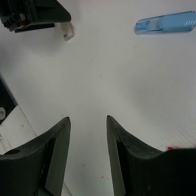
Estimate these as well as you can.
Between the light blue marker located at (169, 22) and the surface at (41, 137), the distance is 24 centimetres.
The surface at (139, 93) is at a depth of 26 centimetres.
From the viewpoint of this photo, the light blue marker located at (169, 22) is 24 centimetres away.
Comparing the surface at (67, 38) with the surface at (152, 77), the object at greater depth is the surface at (67, 38).
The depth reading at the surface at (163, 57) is 25 centimetres.
